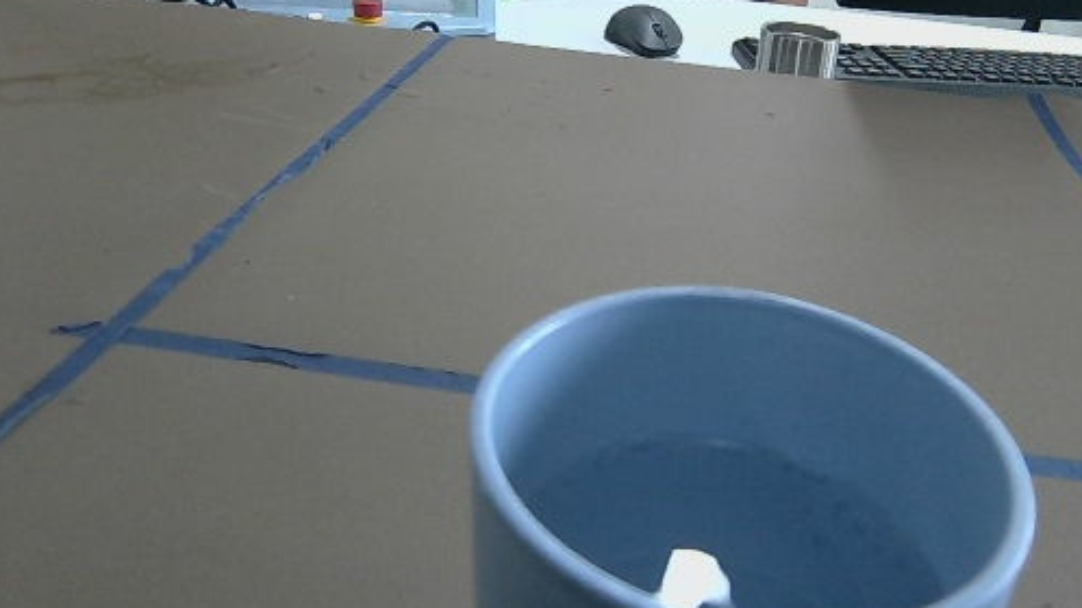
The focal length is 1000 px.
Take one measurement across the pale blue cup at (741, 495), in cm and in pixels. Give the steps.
True size ≈ 7.6 cm
Edge pixels: (474, 495), (1033, 495)
Size in the image = 1033 − 474 = 559 px
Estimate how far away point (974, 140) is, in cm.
59.6
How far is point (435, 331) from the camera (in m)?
0.354
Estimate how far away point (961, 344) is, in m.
0.377
